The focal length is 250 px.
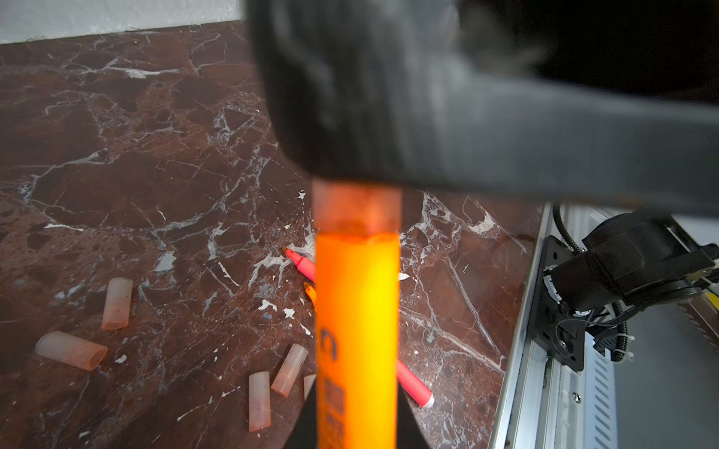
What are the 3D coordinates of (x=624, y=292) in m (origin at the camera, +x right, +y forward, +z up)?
(0.297, 0.280, -0.072)

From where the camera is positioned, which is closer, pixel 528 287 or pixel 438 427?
pixel 438 427

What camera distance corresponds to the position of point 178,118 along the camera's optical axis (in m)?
0.34

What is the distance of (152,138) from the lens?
31.0 cm

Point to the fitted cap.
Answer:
(356, 210)

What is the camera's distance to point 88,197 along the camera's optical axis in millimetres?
251

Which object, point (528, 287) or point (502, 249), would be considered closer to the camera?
point (528, 287)

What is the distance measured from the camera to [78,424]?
0.17 m

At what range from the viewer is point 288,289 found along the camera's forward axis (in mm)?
261

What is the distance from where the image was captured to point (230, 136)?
34.9cm

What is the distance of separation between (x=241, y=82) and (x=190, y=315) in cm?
35.8

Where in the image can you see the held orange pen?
(356, 311)

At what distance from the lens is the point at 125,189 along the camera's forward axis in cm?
26.6

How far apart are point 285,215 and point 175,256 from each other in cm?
11.5

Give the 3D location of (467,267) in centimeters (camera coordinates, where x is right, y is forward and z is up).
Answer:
(15.0, 35.0, -5.8)

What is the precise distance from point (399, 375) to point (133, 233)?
0.29 m

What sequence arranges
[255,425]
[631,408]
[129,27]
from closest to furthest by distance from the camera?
1. [255,425]
2. [631,408]
3. [129,27]

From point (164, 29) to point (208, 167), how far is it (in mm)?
315

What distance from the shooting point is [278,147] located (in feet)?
1.20
